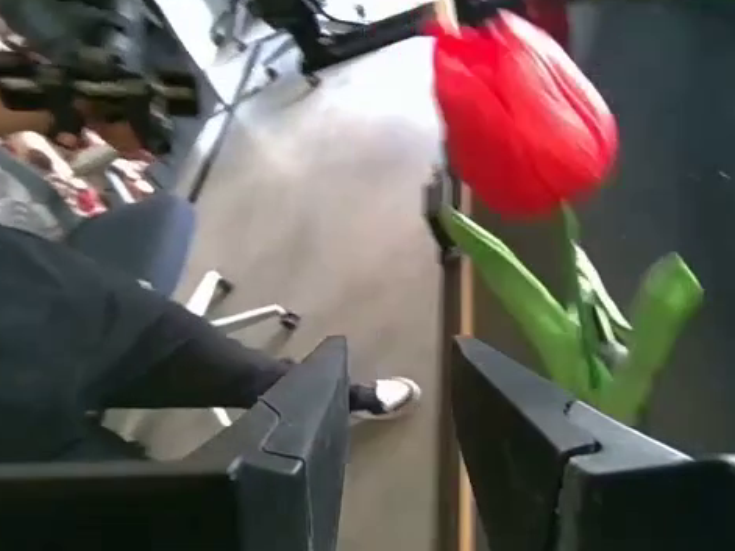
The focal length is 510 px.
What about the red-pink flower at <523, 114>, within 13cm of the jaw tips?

Yes

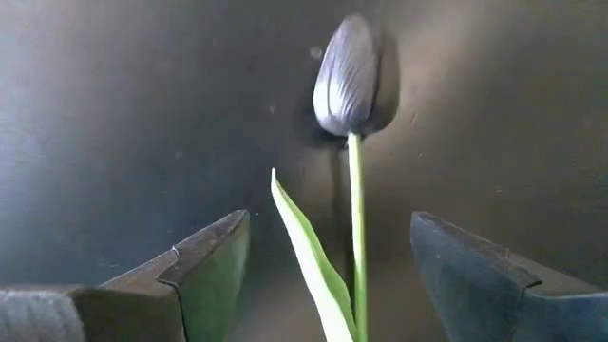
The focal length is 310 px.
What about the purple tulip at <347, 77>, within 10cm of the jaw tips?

Yes

